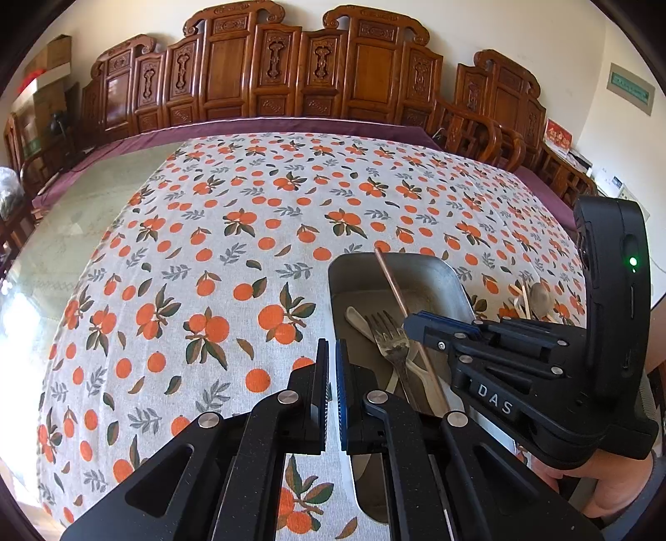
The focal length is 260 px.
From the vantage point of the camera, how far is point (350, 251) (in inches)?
11.87

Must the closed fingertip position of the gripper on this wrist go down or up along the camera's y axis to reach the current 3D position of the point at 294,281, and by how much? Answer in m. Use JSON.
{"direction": "up", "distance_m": 0.036}

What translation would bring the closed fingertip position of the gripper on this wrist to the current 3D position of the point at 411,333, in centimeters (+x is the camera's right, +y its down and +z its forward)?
(5.6, 0.1, 4.4)

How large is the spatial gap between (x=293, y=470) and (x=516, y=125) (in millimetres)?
1774

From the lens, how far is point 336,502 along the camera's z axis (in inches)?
5.46

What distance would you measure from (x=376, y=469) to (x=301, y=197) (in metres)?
0.350

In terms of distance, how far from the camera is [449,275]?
0.746ft

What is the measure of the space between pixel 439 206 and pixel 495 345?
1.045 ft

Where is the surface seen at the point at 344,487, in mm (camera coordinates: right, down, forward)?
(9, 153, 147)

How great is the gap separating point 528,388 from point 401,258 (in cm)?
16.4

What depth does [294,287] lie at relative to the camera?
259 mm

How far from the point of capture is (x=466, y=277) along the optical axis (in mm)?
298

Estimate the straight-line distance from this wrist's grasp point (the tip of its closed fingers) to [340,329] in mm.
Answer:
102

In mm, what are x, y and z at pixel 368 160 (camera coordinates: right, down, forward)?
(72, -252, 479)

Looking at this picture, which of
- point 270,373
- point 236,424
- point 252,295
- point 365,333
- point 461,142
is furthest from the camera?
point 461,142

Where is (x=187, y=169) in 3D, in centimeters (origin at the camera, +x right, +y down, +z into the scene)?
(-28.6, -22.3, 40.7)

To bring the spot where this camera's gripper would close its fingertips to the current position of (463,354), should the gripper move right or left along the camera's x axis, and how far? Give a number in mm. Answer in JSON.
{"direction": "right", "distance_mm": 72}

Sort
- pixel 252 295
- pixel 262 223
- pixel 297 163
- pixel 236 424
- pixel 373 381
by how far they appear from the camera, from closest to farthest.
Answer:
pixel 236 424 < pixel 373 381 < pixel 252 295 < pixel 262 223 < pixel 297 163

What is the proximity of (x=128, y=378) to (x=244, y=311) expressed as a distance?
14.0cm

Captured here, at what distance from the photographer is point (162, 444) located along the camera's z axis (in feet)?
0.470

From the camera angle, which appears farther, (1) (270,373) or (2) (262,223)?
(2) (262,223)

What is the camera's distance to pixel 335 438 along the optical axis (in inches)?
6.77

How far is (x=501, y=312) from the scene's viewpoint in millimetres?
268

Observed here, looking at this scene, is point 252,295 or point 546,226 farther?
point 546,226

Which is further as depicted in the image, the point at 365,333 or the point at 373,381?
the point at 365,333

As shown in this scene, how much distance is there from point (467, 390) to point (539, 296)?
0.911ft

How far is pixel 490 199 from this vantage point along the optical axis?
46.0 cm
